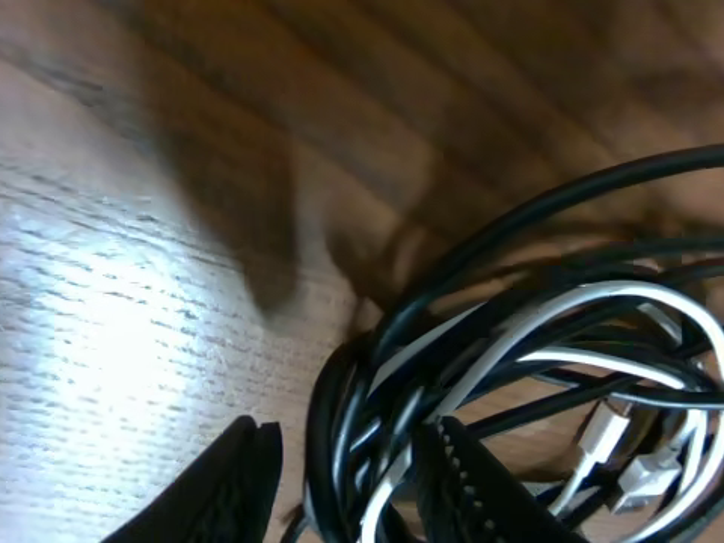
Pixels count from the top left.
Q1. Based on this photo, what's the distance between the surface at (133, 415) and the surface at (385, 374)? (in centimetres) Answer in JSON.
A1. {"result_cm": 6.0}

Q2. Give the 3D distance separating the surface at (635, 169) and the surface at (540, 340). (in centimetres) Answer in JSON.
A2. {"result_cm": 4.4}

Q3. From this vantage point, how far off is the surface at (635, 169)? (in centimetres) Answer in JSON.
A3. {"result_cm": 11.2}

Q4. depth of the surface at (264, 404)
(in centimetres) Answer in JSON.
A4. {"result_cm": 12.3}

